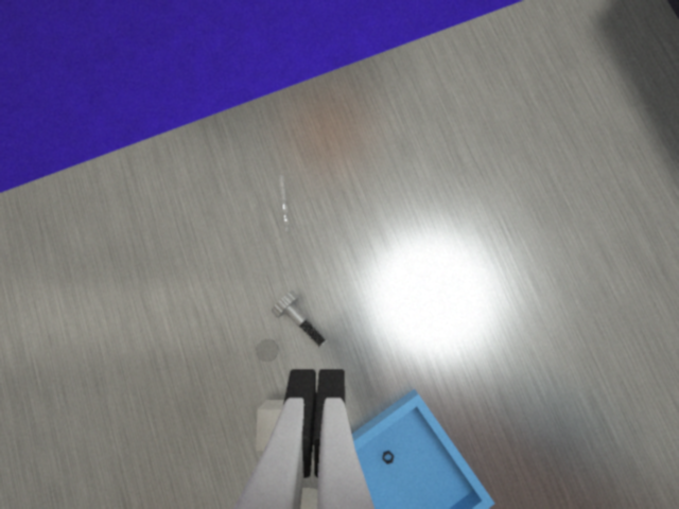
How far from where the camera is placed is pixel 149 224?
1.253ft

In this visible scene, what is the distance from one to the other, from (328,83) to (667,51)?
0.36m

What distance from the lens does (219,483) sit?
0.34 m

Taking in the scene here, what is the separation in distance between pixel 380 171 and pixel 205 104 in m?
0.95

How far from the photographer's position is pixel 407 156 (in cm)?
37.9

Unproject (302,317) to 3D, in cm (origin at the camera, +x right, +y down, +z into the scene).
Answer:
(-3.4, 5.9, 34.2)

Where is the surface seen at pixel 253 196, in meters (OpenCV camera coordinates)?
(-0.091, -0.061, 0.381)

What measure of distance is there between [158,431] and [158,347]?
7.9 centimetres

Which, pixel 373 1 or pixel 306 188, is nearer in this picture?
pixel 306 188

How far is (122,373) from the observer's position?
14.20 inches

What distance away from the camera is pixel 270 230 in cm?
37.5

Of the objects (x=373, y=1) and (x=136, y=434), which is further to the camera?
(x=373, y=1)

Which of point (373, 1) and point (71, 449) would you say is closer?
point (71, 449)

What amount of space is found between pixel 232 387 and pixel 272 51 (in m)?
1.10

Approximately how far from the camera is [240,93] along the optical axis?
3.687 ft

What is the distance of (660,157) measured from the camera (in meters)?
0.37

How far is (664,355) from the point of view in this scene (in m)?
0.34
